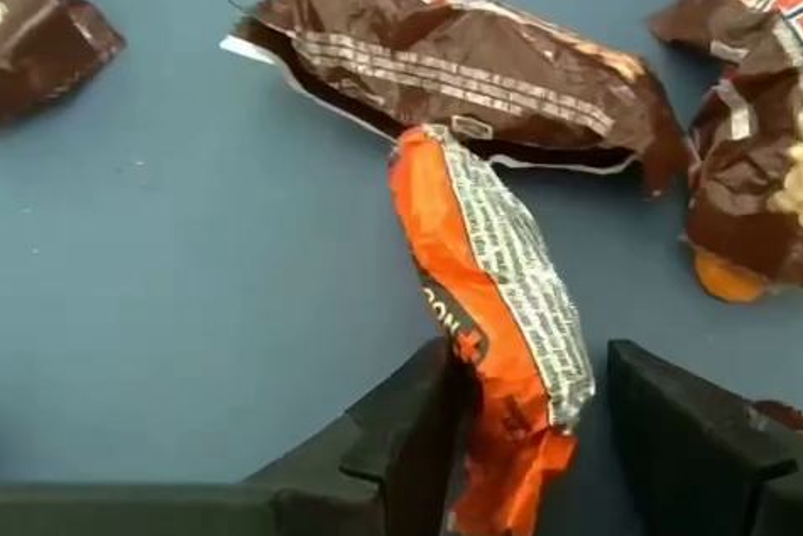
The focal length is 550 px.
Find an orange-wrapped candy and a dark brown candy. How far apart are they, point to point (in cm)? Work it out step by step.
Orange-wrapped candy: pixel (497, 310), depth ≈ 8.7 cm
Dark brown candy: pixel (455, 73), depth ≈ 10.4 cm
Difference across the image ≈ 4.5 cm
Depth difference = 10.4 - 8.7 = 1.7 cm
Distance = sqrt(difference across the image^2 + depth difference^2) = sqrt(4.5^2 + 1.7^2) = 4.8 cm
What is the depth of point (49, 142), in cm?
11.7
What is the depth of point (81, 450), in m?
0.097
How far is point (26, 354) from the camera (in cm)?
10.2
